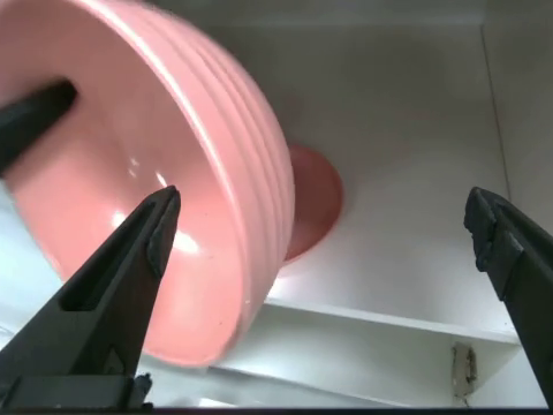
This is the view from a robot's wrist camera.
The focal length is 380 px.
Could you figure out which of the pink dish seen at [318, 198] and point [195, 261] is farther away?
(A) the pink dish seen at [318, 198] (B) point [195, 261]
(A) the pink dish seen at [318, 198]
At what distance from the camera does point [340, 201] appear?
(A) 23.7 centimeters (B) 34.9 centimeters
(B) 34.9 centimeters
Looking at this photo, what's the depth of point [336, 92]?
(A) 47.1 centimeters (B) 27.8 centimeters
(A) 47.1 centimeters
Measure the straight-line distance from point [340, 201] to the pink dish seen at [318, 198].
2.1 centimeters.
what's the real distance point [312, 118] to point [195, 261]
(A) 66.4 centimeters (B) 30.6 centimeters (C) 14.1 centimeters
(B) 30.6 centimeters
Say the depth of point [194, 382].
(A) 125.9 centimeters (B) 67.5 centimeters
(B) 67.5 centimeters
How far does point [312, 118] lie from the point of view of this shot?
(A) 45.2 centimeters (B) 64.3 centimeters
(A) 45.2 centimeters
